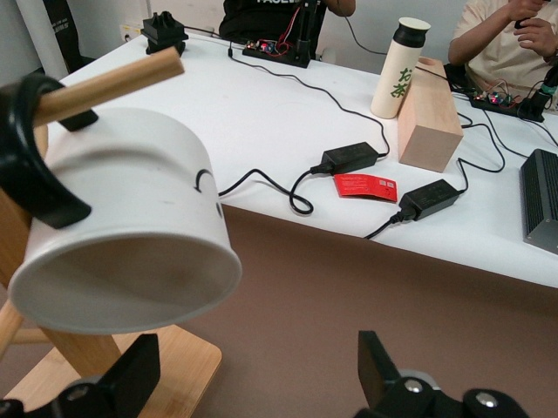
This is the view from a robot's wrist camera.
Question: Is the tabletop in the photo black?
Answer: No, the tabletop is white.

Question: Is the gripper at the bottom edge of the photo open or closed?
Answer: It is open.

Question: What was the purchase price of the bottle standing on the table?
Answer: The photo cannot tell.

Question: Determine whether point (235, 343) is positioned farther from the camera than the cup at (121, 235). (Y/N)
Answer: Y.

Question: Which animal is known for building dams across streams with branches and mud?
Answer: The beaver is known for building dams across streams.

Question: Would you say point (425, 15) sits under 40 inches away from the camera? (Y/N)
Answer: N.

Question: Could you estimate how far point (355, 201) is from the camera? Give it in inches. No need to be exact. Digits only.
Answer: 23

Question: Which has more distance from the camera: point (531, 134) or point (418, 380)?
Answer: point (531, 134)

